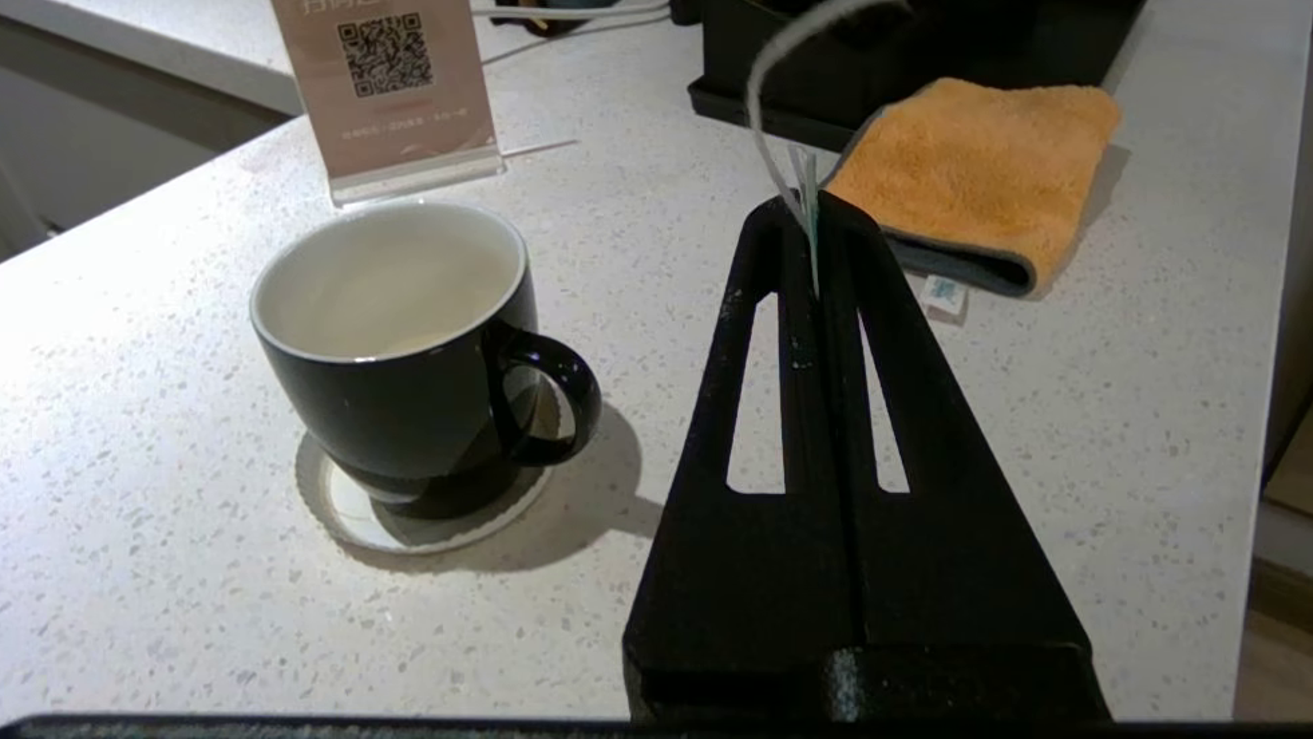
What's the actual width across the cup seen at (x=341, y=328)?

3.4 in

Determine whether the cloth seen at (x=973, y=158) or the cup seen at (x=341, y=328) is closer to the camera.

The cup

